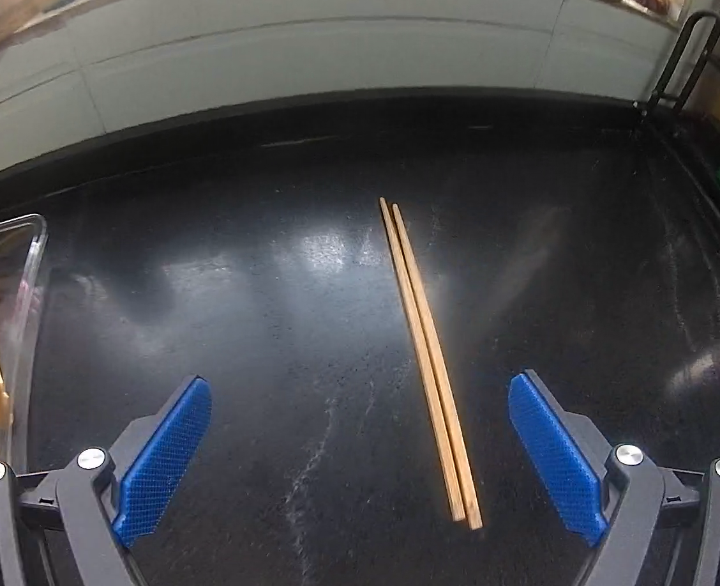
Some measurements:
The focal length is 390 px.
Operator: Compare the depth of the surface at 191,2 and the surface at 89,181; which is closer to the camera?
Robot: The surface at 191,2
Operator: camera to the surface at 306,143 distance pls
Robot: 349 mm
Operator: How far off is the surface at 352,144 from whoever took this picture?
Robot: 352 mm
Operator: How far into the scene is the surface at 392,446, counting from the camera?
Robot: 221 mm
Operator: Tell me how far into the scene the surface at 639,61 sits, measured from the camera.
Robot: 337 mm
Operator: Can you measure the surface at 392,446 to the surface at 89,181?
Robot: 363 mm
